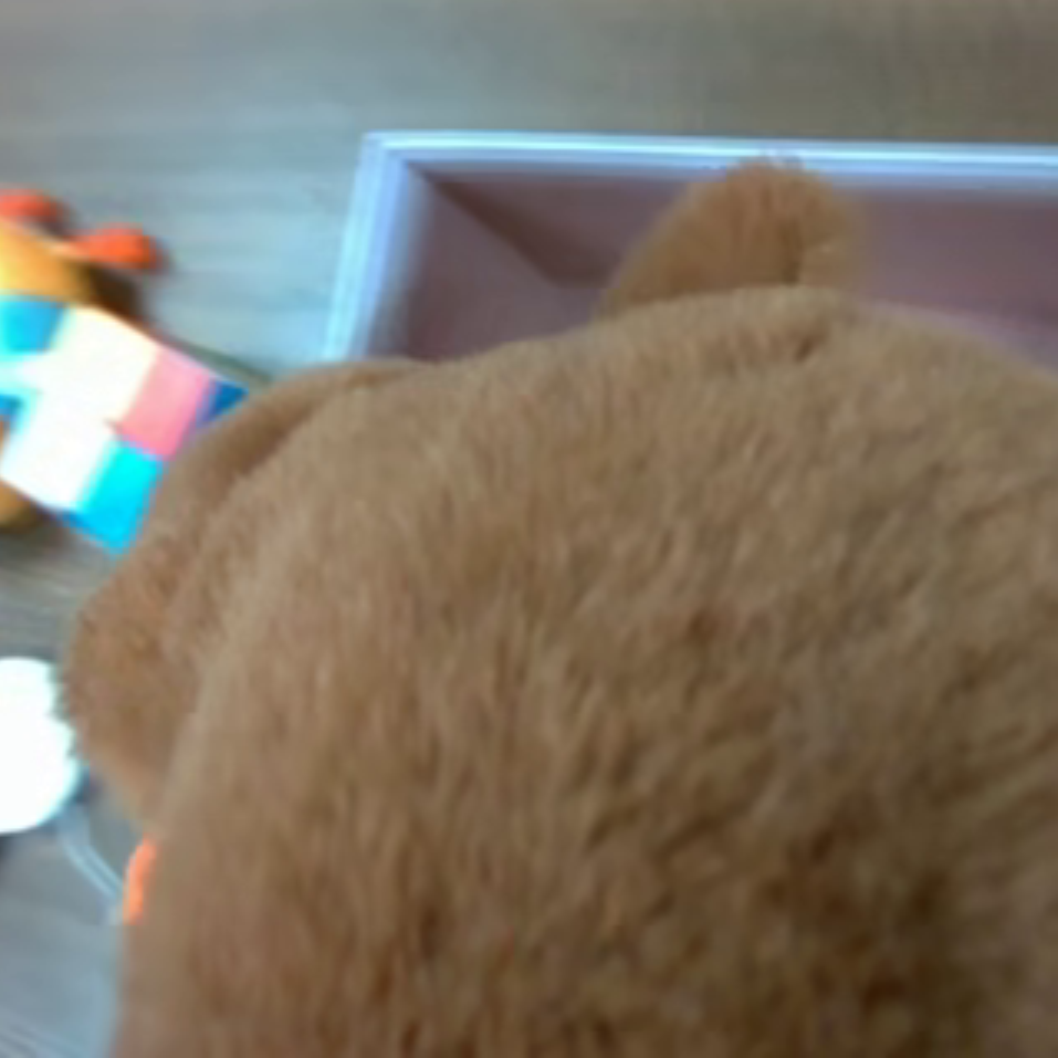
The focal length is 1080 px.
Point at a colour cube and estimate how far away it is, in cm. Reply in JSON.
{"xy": [124, 399], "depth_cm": 26.7}
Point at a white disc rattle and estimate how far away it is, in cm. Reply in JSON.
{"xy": [4, 771], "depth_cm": 31.3}
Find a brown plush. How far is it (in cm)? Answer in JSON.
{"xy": [674, 681], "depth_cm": 6.6}
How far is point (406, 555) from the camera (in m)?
0.07
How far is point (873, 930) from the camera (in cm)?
6.1
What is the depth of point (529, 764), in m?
0.06
